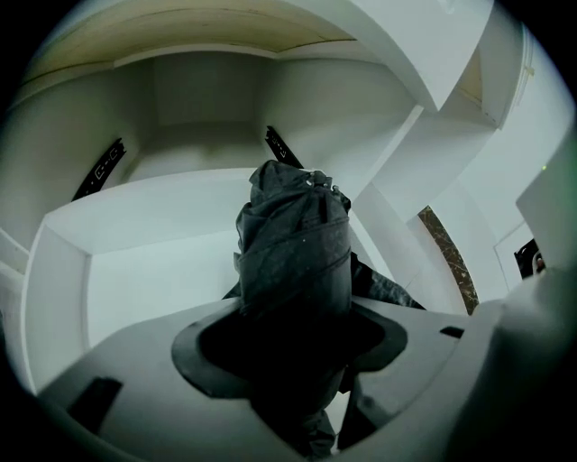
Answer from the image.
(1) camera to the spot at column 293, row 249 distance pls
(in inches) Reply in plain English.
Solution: The spot at column 293, row 249 is at a depth of 2.8 inches.
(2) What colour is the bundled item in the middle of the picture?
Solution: Black
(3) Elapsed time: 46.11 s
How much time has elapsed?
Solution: 46.11 s
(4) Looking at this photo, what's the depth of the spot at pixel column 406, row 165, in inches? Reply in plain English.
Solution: The scene depth at the spot at pixel column 406, row 165 is 19.2 inches.
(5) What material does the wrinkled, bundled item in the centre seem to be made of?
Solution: Fabric
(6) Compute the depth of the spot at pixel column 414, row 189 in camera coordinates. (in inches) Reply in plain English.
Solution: The estimated depth of the spot at pixel column 414, row 189 from the camera is 19.8 inches.
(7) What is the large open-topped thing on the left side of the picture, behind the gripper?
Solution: An open drawer
